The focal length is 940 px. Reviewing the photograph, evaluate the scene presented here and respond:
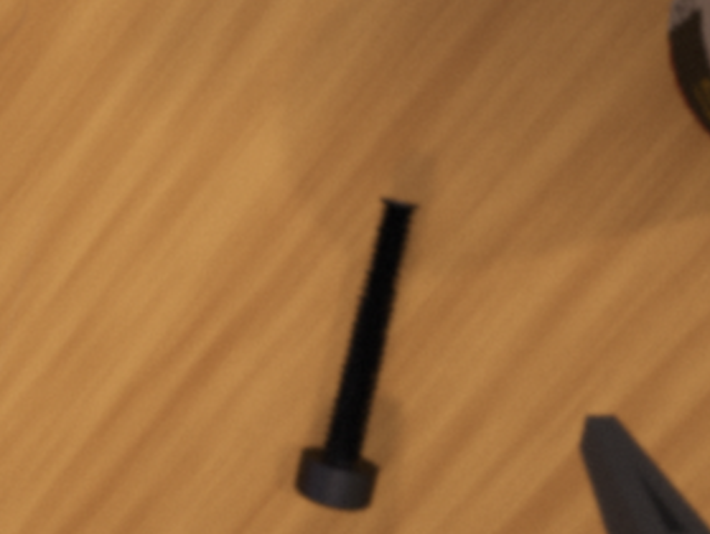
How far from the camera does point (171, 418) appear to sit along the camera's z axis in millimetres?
186

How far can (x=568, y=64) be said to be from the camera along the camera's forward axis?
178 mm

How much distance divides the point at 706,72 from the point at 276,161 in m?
0.077

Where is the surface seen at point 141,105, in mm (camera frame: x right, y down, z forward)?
(-43, -32, 184)

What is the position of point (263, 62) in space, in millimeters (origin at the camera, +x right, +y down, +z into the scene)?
(-18, -40, 182)

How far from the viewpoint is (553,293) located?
18.0cm

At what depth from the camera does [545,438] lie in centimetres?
18.1

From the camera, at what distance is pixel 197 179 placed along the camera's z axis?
18.4 cm

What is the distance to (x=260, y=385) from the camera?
185 millimetres

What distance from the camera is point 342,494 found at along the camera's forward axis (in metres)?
0.169

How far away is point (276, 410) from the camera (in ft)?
0.606
